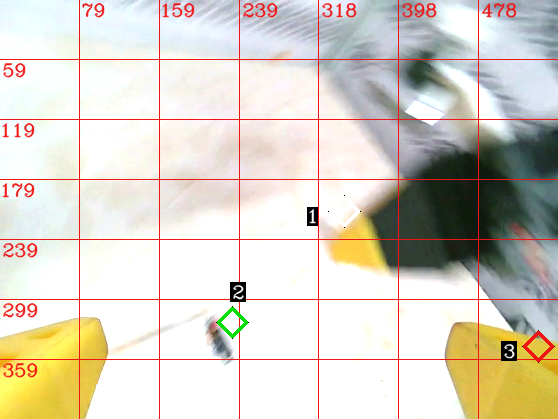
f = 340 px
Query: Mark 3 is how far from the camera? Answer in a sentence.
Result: The depth of mark 3 is 75 mm.
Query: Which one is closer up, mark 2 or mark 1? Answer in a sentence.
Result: Measured from the camera, the closer of mark 2 and mark 1 is mark 2.
